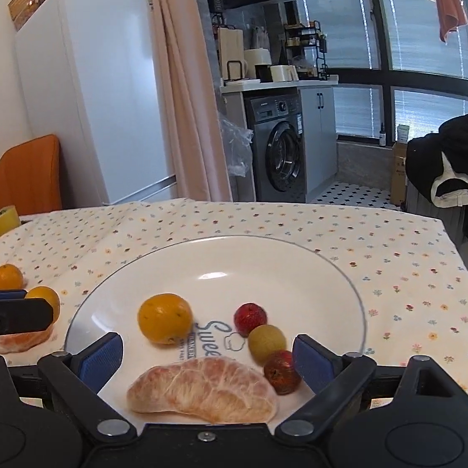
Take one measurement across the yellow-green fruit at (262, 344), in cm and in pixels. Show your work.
True span ≈ 2.5 cm
Opposite edges: (250, 353), (281, 331)
Span in pixels = √((281 - 250)² + (353 - 331)²) = 38 px
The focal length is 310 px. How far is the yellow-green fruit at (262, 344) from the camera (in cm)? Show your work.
Depth = focal length · true span / span in pixels = 310 · 2.5 / 38 = 20.4 cm
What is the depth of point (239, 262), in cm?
27.7
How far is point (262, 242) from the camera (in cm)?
27.4
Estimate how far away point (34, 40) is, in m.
0.848
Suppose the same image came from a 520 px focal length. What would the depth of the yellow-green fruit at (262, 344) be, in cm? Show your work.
Depth = focal length · true span / span in pixels = 520 · 2.5 / 38 = 34.2 cm
